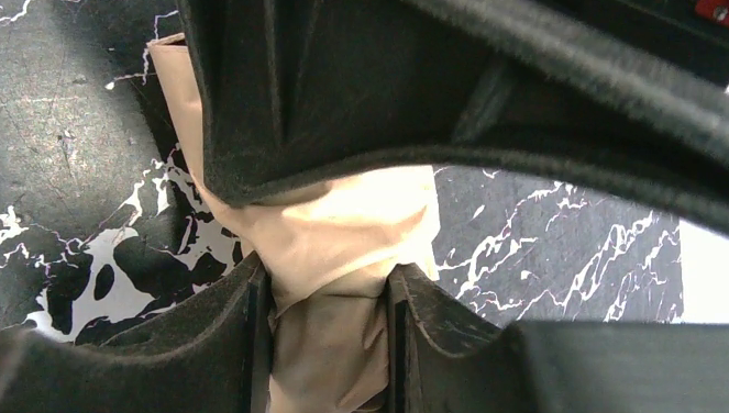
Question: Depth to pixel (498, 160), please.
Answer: Maybe 6.7 centimeters.

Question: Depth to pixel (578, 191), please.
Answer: Maybe 31.6 centimeters.

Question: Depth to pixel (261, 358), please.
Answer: Maybe 10.6 centimeters.

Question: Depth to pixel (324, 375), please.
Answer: Maybe 11.6 centimeters.

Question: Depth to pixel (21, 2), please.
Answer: Maybe 11.8 centimeters.

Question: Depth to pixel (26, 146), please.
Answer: Maybe 12.1 centimeters.

